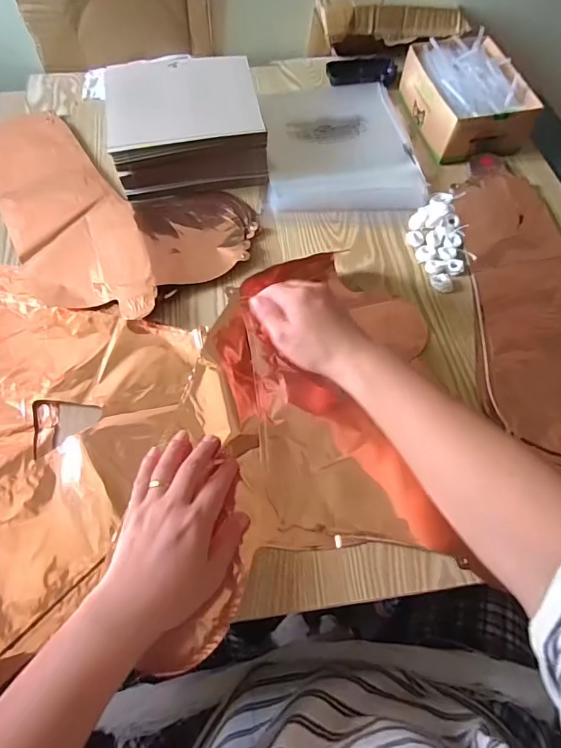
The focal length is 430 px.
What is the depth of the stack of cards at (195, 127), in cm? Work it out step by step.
Edges: (106, 130), (266, 130)
Physical size: about 21.8 cm
Size in the image = 266 - 106 = 160 px
Depth = focal length * physical size / size in the image = 430 * 21.8 / 160 = 58.6 cm
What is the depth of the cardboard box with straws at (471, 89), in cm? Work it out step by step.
Edges: (401, 98), (539, 98)
Physical size: about 20.1 cm
Size in the image = 539 - 401 = 138 px
Depth = focal length * physical size / size in the image = 430 * 20.1 / 138 = 62.6 cm
